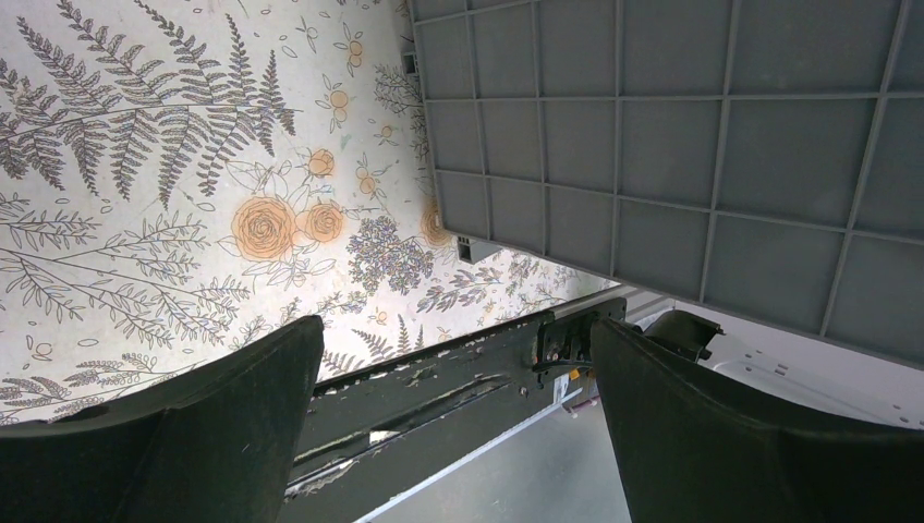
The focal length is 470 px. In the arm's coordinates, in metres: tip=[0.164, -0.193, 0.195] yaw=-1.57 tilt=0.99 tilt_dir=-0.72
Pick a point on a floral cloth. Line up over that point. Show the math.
Floral cloth: at (219, 207)
Spot straight below the gripper: (234, 254)
Gap right in the picture ≈ -0.006 m
Gap up in the picture ≈ 0.028 m
Picture right, in the arm's axes = (cos(yaw), sin(yaw)) = (cos(-1.57), sin(-1.57)) = (0.001, -1.000)
Picture up, in the arm's axes = (-sin(yaw), cos(yaw)) = (1.000, 0.001)
Move = gap right · picture right + gap up · picture up = -0.006 · (0.001, -1.000) + 0.028 · (1.000, 0.001) = (0.028, 0.006) m
Goal = tip + move = (0.164, -0.193) + (0.028, 0.006) = (0.192, -0.187) m
Distance to move = √(0.028² + 0.006²) = 0.029 m
Already lined up (within 0.02 m)? 0.029 ≥ 0.02, so no
